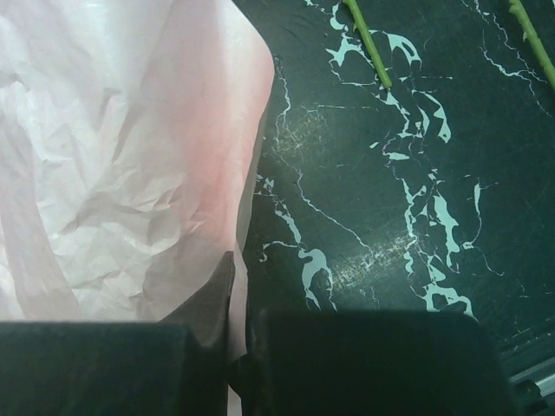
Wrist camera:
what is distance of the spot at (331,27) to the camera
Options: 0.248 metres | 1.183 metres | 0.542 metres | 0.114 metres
0.248 metres
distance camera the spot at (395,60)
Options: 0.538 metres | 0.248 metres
0.248 metres
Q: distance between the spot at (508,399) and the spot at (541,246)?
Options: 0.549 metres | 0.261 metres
0.261 metres
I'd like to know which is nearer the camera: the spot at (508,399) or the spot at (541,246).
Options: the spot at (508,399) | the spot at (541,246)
the spot at (508,399)
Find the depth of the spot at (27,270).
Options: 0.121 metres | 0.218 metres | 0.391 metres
0.218 metres
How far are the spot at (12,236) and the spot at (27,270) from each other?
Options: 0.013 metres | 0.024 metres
0.024 metres
